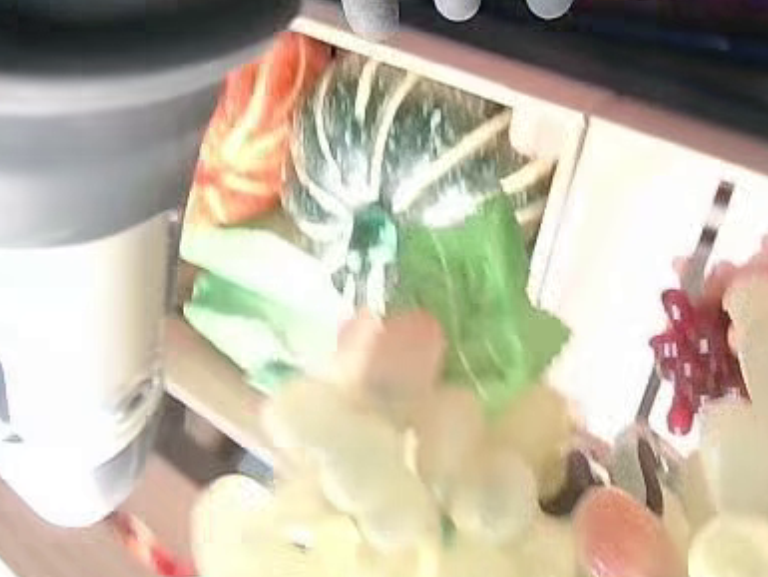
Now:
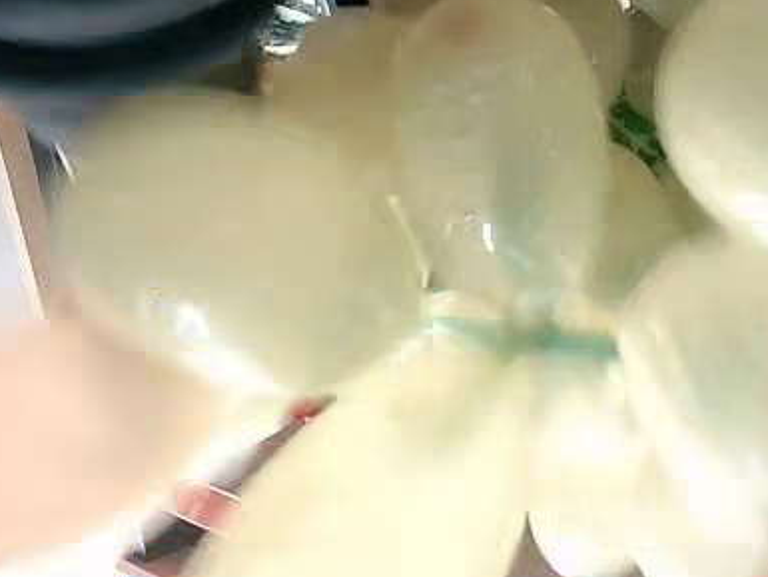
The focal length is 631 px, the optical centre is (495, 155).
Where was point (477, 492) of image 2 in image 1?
out of view
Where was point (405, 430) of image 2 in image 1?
out of view
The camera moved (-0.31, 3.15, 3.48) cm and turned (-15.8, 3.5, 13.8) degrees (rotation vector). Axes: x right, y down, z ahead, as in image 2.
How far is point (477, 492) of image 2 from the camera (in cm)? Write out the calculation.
Same point in image 1: out of view, so can't triangulate
Estimated depth ≈ 7.9 cm
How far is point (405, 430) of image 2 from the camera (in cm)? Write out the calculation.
Same point in image 1: out of view, so can't triangulate
Estimated depth ≈ 7.7 cm
